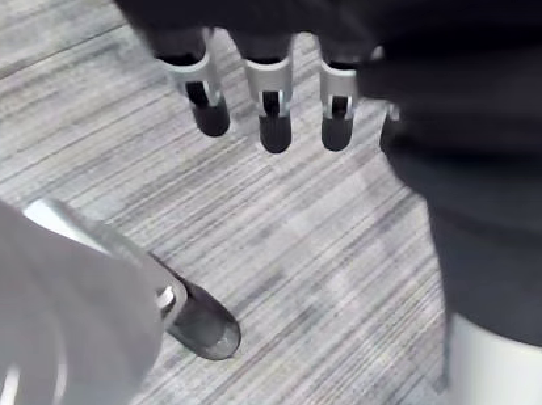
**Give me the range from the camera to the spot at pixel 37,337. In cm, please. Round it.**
14 cm.

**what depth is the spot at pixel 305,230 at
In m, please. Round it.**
0.61 m.

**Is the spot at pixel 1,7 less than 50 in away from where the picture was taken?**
Yes.

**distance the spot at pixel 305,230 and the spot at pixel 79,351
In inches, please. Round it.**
18 in.

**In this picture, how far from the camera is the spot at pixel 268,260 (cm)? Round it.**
59 cm.

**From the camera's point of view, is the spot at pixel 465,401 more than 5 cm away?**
Yes.

